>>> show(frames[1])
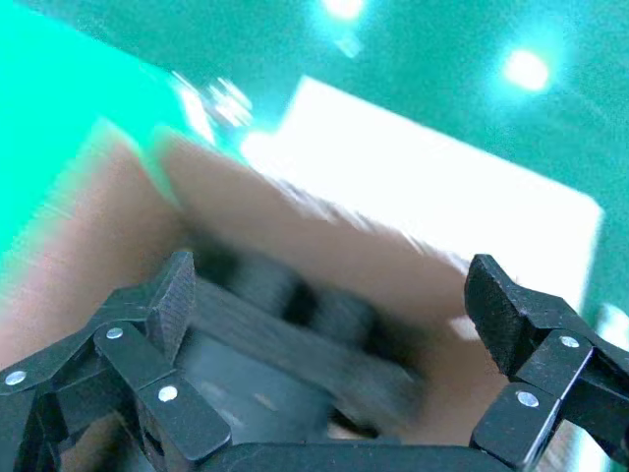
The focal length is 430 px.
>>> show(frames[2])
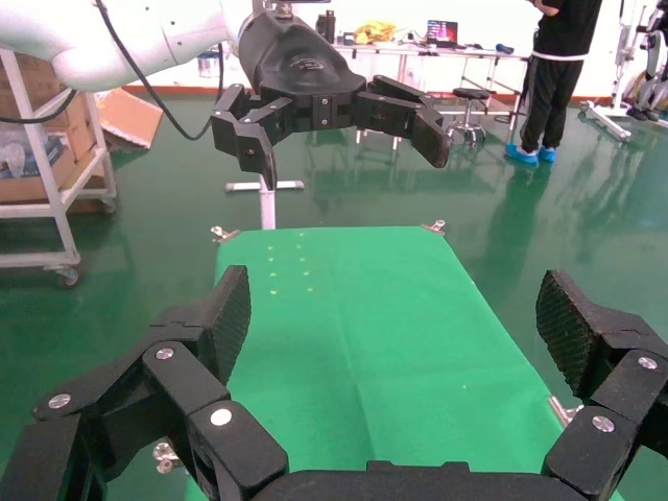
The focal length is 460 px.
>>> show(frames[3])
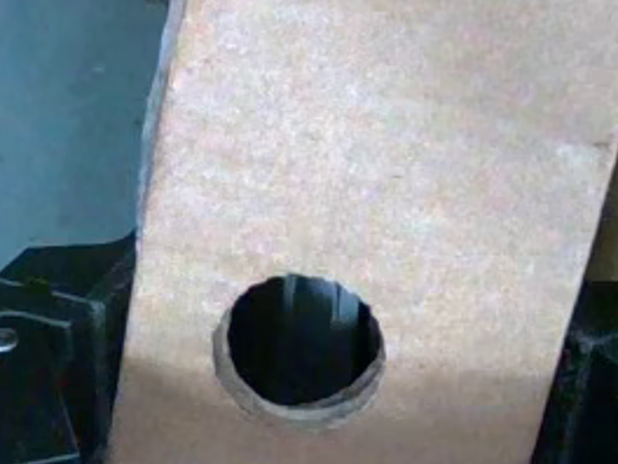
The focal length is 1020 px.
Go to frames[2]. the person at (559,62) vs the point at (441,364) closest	The point at (441,364).
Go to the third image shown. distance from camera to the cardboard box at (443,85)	4.6 in.
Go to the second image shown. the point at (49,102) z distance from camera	77.5 in.
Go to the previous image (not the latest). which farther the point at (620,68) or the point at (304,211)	The point at (620,68).
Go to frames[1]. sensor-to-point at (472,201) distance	18.5 in.
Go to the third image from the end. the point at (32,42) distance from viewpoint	19.6 in.
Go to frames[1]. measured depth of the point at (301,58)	19.9 in.
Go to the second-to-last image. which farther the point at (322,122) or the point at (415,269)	The point at (415,269).
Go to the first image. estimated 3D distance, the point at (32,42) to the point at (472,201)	21.2 in.
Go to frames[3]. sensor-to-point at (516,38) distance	4.6 in.
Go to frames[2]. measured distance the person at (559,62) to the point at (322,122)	134.5 in.
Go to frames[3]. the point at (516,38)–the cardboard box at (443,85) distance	0.4 in.
